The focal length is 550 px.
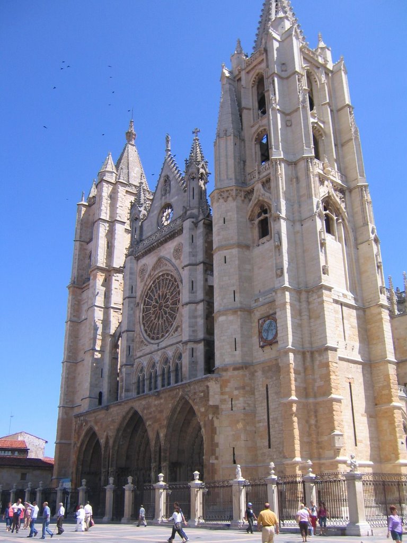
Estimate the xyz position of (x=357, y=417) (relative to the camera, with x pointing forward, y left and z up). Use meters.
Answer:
(22.64, -6.30, -5.96)

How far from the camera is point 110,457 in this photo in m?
29.3

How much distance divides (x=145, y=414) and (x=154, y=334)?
5.36 metres

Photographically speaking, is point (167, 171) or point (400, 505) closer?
point (400, 505)

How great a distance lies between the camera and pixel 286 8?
107 ft

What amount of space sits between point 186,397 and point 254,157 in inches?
497

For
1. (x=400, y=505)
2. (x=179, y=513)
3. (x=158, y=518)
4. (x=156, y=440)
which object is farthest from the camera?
(x=156, y=440)

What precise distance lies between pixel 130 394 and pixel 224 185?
518 inches

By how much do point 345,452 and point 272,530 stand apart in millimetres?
11369

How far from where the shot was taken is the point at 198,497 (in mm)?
20266

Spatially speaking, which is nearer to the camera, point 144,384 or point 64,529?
point 64,529

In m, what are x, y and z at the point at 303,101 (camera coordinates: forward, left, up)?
(26.92, -4.89, 8.27)

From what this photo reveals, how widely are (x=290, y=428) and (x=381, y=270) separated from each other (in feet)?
31.4

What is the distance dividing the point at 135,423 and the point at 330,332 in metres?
12.8

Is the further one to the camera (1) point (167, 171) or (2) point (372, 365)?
(1) point (167, 171)

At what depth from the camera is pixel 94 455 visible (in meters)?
32.7

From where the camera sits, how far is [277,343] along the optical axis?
915 inches

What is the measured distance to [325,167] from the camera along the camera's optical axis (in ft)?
88.3

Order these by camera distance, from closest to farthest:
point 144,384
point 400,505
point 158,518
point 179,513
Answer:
point 179,513 → point 400,505 → point 158,518 → point 144,384

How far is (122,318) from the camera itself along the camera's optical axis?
34750 mm

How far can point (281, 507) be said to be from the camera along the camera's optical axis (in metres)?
19.4

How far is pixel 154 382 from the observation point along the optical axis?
30719mm

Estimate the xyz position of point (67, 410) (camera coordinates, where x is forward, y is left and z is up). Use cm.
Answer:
(3819, 942, -961)
